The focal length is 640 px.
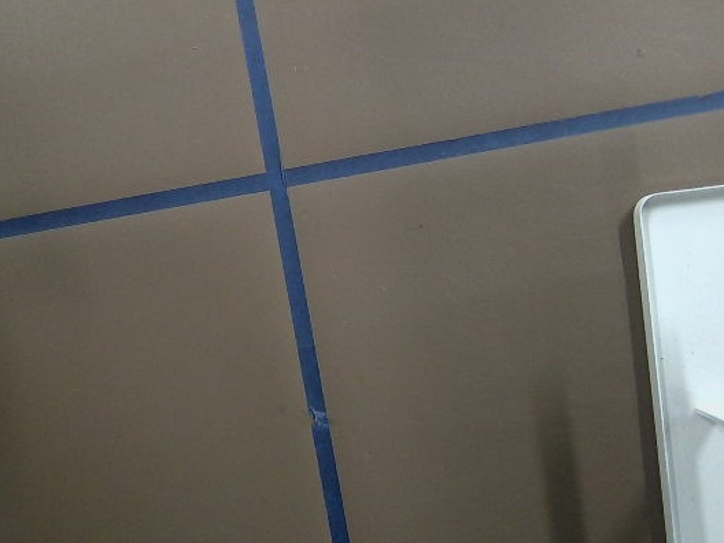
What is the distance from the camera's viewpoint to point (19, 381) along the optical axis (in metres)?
0.345

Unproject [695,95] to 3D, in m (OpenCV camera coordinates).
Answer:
(0.179, -0.095, 0.351)

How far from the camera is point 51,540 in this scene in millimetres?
347

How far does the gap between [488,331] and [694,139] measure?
5.94 inches

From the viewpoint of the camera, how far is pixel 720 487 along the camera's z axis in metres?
0.354

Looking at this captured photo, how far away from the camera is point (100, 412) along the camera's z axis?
0.347m

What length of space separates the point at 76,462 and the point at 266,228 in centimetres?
16.8

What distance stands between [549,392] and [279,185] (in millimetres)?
186

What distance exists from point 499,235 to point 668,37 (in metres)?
0.138

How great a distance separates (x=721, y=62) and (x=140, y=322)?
13.58 inches

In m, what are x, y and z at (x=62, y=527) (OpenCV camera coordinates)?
(-0.167, 0.143, 0.347)

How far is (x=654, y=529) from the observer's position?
35.5 cm

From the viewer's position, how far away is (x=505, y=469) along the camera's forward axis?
35.3cm

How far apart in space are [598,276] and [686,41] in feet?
0.439

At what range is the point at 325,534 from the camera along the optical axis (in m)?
0.351

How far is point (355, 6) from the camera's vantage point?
0.346 m

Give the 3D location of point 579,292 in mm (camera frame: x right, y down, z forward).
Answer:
(118, 12, 352)

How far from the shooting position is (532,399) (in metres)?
0.352
